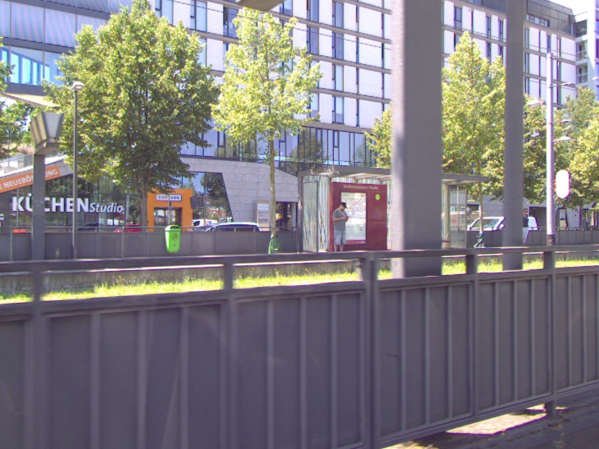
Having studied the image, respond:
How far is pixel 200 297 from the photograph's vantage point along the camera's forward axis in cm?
915

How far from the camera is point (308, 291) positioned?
10.0 m

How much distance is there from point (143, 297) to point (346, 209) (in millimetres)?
10034

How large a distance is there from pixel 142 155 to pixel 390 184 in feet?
41.0

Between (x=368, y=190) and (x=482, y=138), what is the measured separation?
16128mm

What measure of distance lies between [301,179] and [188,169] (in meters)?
21.8

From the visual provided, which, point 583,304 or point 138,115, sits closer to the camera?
point 583,304

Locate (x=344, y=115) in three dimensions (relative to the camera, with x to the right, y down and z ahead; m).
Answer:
(4.14, -10.04, 51.27)

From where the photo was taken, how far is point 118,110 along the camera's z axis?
23679mm

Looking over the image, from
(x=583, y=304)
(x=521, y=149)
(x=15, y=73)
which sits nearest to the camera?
(x=583, y=304)

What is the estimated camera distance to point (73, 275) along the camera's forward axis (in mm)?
10489

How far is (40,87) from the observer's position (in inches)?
1373

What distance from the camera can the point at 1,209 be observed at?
110 feet

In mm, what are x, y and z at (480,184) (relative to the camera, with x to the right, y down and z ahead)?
(1009, -220, 3122)

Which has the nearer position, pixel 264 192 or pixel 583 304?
pixel 583 304

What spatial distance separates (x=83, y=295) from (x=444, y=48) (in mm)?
7821

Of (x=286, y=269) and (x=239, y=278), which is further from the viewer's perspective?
(x=286, y=269)

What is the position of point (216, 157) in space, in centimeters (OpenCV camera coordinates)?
(-686, -525, 4276)

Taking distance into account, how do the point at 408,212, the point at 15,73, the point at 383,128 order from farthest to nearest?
the point at 383,128 > the point at 408,212 > the point at 15,73

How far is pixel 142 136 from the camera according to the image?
25555 mm

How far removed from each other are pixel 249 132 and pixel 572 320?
1393 centimetres

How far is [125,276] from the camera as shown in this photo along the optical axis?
11.1 m

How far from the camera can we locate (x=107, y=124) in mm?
22562
